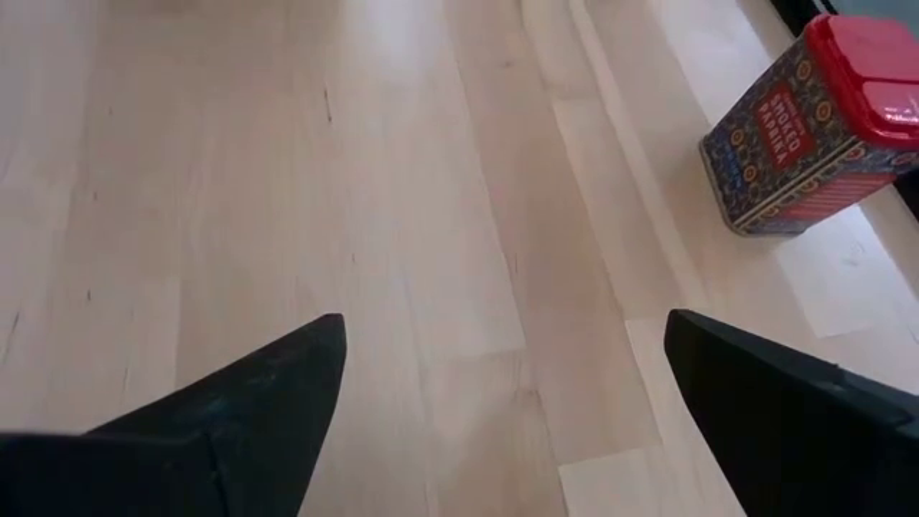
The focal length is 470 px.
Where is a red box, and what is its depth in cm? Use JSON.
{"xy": [807, 127], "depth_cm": 19.8}
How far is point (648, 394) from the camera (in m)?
0.199
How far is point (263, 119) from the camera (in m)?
0.234
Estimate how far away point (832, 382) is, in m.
0.071
